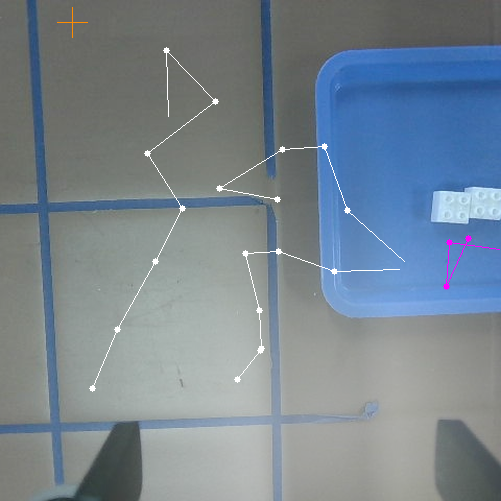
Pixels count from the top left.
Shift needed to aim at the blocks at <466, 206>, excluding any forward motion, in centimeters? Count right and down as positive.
[20.7, -6.9]
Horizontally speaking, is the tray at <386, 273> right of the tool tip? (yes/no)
yes
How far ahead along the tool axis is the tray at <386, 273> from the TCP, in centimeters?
36.2
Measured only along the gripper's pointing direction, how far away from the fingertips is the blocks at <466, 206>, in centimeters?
34.3
